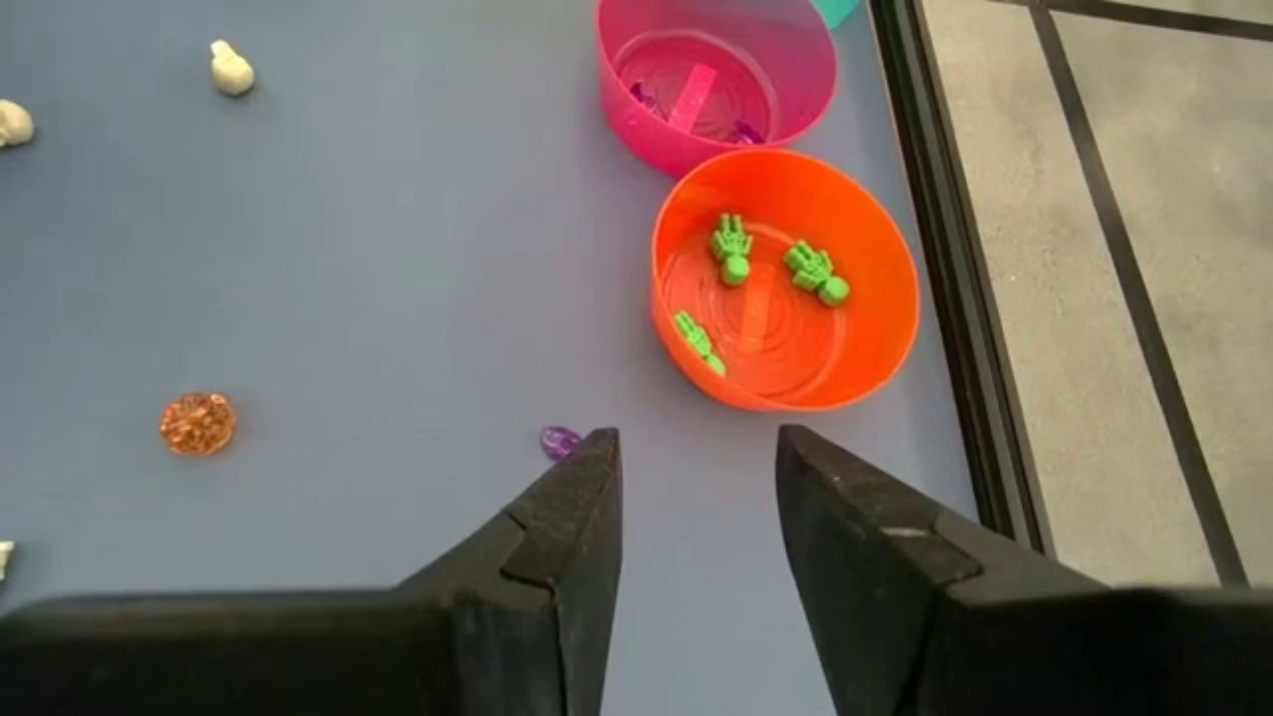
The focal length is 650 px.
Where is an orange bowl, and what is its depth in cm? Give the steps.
Pixel: (784, 279)
Endpoints: (651, 280), (915, 280)
Size in pixels = 915 - 651 = 264 px
Real size ~ 11.5 cm
Depth = focal length * real size / size in pixels = 650 * 11.5 / 264 = 28.3 cm
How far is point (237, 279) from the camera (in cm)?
26.1
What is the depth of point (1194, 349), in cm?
143.7
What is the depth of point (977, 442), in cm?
30.5
